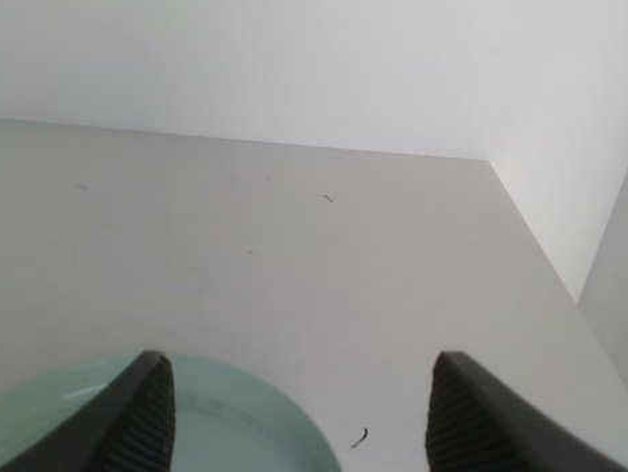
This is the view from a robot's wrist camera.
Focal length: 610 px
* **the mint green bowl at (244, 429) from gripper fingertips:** 20.4 cm
